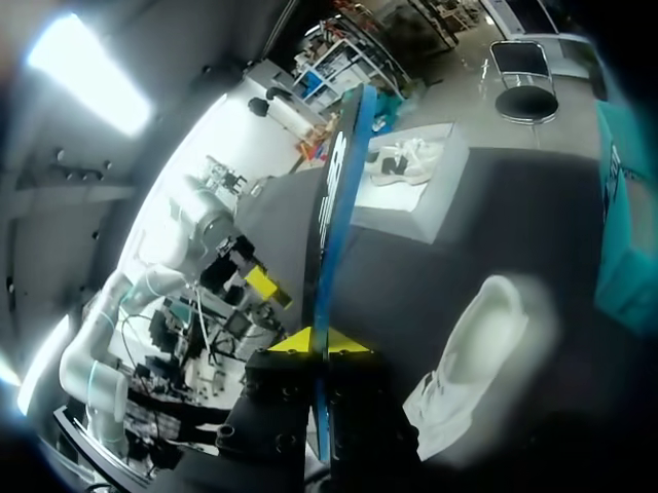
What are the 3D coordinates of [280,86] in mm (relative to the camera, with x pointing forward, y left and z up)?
(3817, 951, 3655)

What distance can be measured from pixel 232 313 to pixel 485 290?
6.573 ft

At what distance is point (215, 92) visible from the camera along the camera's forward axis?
3.294 m

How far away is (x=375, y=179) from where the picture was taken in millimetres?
646

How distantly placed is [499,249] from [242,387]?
8.363 ft

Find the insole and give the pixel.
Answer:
(334, 205)

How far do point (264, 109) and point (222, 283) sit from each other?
15.196 ft

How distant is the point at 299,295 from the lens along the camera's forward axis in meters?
0.673

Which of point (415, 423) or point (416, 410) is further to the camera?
point (416, 410)

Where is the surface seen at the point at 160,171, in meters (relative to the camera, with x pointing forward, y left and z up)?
(3.198, 3.177, 1.540)

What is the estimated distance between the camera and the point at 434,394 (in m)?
0.166

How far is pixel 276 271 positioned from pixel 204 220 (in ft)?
1.869

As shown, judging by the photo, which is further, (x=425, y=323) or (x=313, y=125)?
(x=313, y=125)

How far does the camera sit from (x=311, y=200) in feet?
3.322

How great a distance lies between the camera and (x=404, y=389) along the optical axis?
0.944 ft

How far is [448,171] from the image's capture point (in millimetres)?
387

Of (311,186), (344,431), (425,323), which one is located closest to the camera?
(344,431)

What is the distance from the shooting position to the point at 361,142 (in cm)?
7.3
